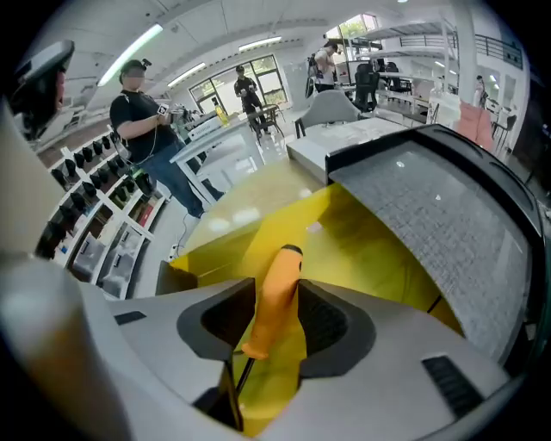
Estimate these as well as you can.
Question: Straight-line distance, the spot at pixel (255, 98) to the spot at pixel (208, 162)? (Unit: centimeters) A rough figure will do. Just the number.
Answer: 221

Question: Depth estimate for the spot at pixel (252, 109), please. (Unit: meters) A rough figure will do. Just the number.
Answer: 2.24

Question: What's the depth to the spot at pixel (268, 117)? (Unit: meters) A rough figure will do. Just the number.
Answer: 2.62

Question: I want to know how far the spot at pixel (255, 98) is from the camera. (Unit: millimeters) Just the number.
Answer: 2077

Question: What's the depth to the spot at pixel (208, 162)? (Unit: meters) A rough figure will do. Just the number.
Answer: 0.97

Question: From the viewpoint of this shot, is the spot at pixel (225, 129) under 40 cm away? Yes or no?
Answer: No

